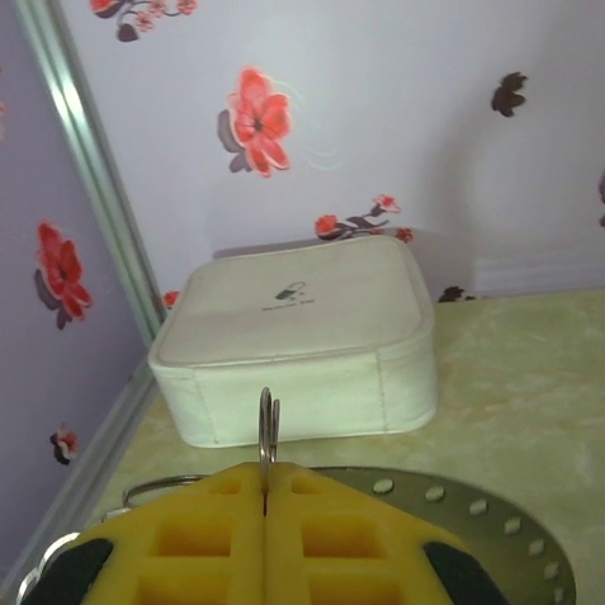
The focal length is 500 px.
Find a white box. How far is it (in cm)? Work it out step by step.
Pixel: (298, 336)
Edge pixels: (149, 354), (433, 330)
Size in pixels = sqrt((433 - 149)^2 + (354 - 330)^2) = 285 px
Actual size: about 24.9 cm
Distance = focal length * actual size / size in pixels = 500 * 24.9 / 285 = 43.7 cm
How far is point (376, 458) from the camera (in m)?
0.414
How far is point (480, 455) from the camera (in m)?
0.393
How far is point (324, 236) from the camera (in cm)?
62.0
